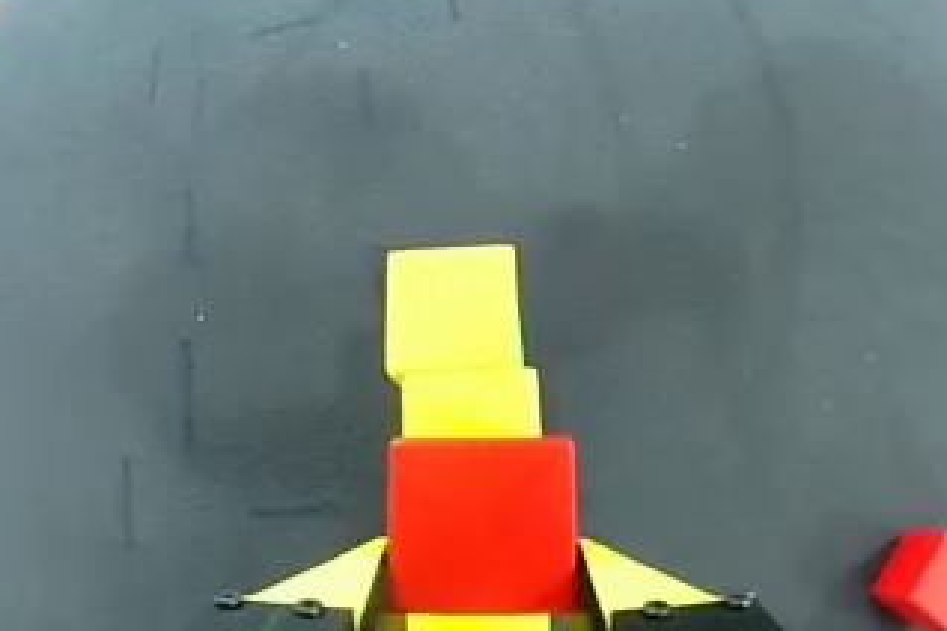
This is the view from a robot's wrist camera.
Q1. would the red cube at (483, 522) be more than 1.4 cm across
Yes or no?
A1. yes

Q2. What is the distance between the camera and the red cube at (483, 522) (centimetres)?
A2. 10.5

